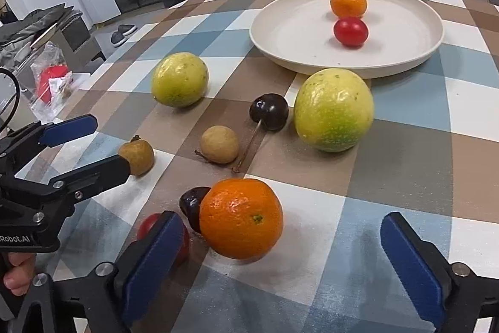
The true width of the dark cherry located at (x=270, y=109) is 2.6 cm.
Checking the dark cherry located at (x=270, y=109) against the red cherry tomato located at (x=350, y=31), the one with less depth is the dark cherry.
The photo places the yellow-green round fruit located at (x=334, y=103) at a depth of 13.4 cm.
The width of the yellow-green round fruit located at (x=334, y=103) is 4.5 cm.
